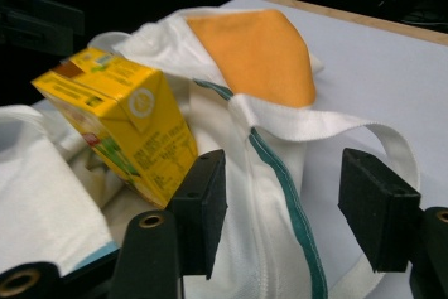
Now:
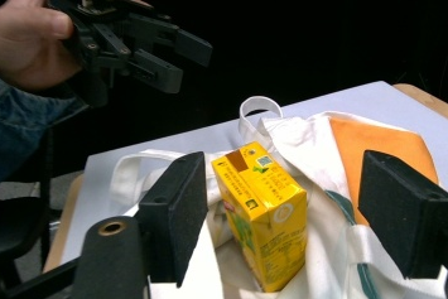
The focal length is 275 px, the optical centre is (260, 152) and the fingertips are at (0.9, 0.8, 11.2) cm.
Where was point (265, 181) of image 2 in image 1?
[109, 76]
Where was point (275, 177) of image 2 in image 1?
[121, 68]
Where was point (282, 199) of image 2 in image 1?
[132, 85]
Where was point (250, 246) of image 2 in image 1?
[134, 172]
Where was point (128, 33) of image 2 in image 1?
out of view
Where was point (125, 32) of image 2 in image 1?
out of view
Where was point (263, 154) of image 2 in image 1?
[101, 53]
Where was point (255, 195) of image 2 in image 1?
[98, 92]
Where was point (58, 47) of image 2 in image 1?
out of view
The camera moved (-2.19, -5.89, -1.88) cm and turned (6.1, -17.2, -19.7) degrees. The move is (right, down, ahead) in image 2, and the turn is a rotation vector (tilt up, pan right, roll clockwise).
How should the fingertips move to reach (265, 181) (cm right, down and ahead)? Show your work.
Same point in image 1: (109, 76)
Lens distortion: small
Corrected for the turn = (109, 76) rotated by (-6.1, 17.2, 19.7) degrees = (230, 84)
Parallax in y = 84 - 181 = -97 px
Pixels from centre = 84 - 152 = -68 px
Depth = (focal length * move down - pixels from centre * move ahead) / parallax = (275 * (-5.89) - (-68) * (-1.88)) / (-97) = (-1619.75 - 127.84) / (-97) = -1747.59 / (-97) = 18.0 cm
Right of the camera = (x - centre x) * depth / focal length = (265 - 260) * 18.0 / 275 = 0.3 cm
Down from the camera = (y - centre y) * depth / focal length = (181 - 152) * 18.0 / 275 = 1.9 cm
Offset = (right, down, depth) - fingertips = (0.3, 1.9, 18.0) - (0.9, 0.8, 11.2) = (-0.6, 1.1, 6.8) cm
Would closing now pinch that exact spot? no
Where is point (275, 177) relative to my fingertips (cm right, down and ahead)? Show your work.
Same point in image 1: (121, 68)
Lens distortion: small
Corrected for the turn = (121, 68) rotated by (-6.1, 17.2, 19.7) degrees = (241, 80)
Parallax in y = 80 - 177 = -97 px
Pixels from centre = 80 - 152 = -72 px
Depth = (focal length * move down - pixels from centre * move ahead) / parallax = (275 * (-5.89) - (-72) * (-1.88)) / (-97) = (-1619.75 - 135.36) / (-97) = -1755.11 / (-97) = 18.1 cm
Right of the camera = (x - centre x) * depth / focal length = (275 - 260) * 18.1 / 275 = 1.0 cm
Down from the camera = (y - centre y) * depth / focal length = (177 - 152) * 18.1 / 275 = 1.6 cm
Offset = (right, down, depth) - fingertips = (1.0, 1.6, 18.1) - (0.9, 0.8, 11.2) = (0.1, 0.8, 6.9) cm
Would closing now pinch that exact spot? no
